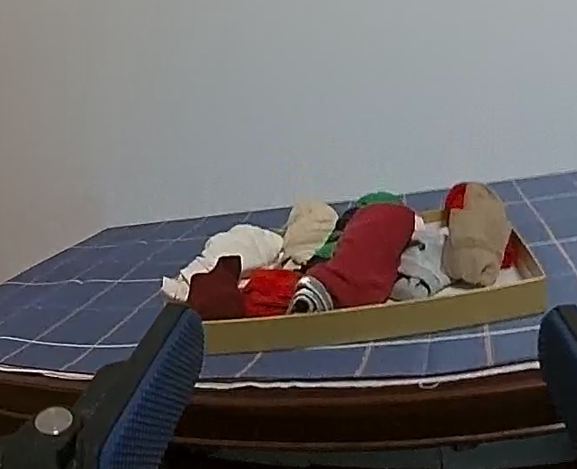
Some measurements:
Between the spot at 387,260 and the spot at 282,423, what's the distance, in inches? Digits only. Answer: 6.6
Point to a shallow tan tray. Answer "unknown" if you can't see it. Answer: 381,325
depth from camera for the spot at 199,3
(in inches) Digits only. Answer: 33.8
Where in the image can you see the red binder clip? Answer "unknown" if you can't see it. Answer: unknown
